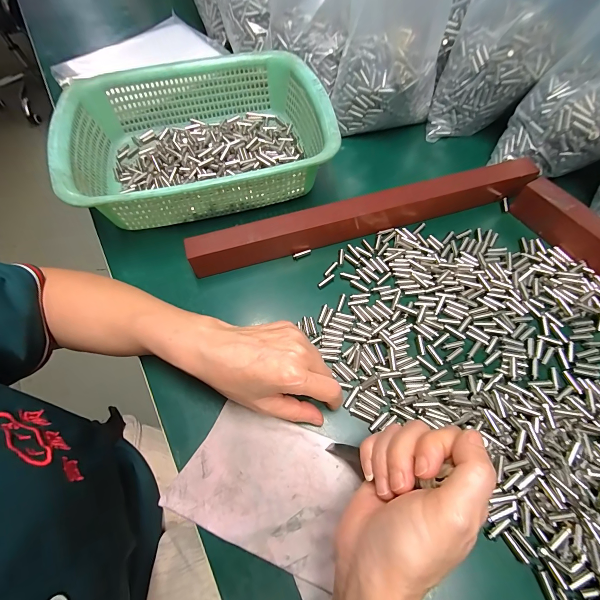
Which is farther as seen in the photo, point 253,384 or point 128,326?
point 128,326

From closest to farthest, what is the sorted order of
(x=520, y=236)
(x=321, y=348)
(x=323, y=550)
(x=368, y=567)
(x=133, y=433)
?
(x=368, y=567) < (x=323, y=550) < (x=321, y=348) < (x=520, y=236) < (x=133, y=433)

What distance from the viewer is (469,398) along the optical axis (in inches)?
10.08

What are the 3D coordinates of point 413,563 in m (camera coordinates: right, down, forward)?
(0.053, 0.124, 0.140)

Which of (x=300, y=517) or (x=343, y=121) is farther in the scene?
(x=343, y=121)

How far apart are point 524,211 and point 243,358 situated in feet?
1.159

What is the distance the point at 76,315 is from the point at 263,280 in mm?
171

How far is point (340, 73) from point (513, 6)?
18.7 cm

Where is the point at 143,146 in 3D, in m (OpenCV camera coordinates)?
(-0.214, -0.209, 0.411)

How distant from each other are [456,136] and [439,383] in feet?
1.194

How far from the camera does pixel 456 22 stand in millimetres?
408

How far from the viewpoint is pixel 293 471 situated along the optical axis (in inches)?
9.36

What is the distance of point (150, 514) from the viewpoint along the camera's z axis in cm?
33.8

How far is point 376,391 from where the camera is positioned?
0.265 m

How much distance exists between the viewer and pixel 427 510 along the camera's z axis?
0.147 meters

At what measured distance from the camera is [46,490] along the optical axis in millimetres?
169

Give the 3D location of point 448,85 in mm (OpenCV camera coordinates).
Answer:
(194, -282, 406)

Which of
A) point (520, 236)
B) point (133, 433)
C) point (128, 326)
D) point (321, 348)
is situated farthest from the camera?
point (133, 433)

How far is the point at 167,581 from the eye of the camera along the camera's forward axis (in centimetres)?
28.3

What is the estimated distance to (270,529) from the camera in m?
0.218

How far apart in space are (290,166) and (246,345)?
19.1cm

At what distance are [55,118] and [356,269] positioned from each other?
1.200ft
